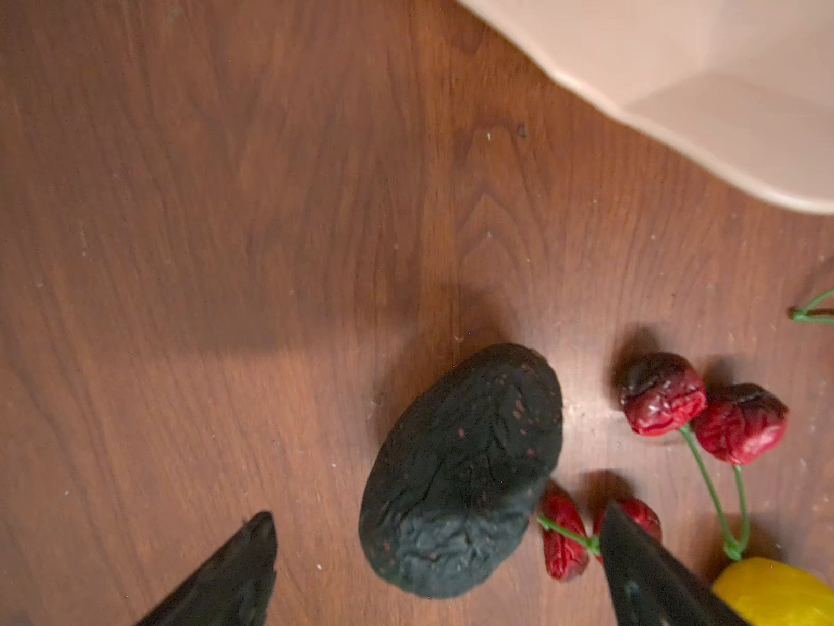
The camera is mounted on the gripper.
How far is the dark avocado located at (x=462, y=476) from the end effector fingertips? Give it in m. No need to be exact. 0.02
